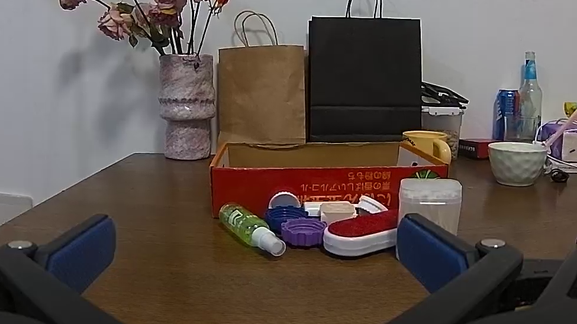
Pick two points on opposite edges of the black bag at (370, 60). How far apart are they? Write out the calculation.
Actual size ≈ 25.5 cm
Opposite edges: (308, 60), (421, 60)
Apparent size = 421 − 308 = 113 px
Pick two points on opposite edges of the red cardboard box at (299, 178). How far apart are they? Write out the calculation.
Actual size ≈ 26.3 cm
Opposite edges: (211, 180), (408, 177)
Apparent size = √((408 − 211)² + (180 − 177)²) = 197 px
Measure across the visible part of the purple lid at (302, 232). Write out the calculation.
Actual size ≈ 4.6 cm
Opposite edges: (281, 232), (322, 232)
Apparent size = 322 − 281 = 41 px
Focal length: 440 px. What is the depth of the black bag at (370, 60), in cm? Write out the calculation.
Depth = focal length × actual size ÷ apparent size = 440 × 25.5 ÷ 113 = 99.3 cm
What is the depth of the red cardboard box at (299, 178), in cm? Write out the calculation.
Depth = focal length × actual size ÷ apparent size = 440 × 26.3 ÷ 197 = 58.7 cm
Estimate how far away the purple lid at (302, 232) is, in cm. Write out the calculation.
Depth = focal length × actual size ÷ apparent size = 440 × 4.6 ÷ 41 = 49.4 cm
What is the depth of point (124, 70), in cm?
110.8
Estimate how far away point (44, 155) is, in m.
1.142
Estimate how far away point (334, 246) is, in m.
0.440
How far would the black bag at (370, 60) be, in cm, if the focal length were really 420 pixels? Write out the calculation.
Depth = focal length × actual size ÷ apparent size = 420 × 25.5 ÷ 113 = 94.8 cm
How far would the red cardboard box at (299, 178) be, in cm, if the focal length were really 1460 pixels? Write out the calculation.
Depth = focal length × actual size ÷ apparent size = 1460 × 26.3 ÷ 197 = 194.9 cm
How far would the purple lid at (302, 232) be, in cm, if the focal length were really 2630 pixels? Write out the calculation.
Depth = focal length × actual size ÷ apparent size = 2630 × 4.6 ÷ 41 = 295.1 cm
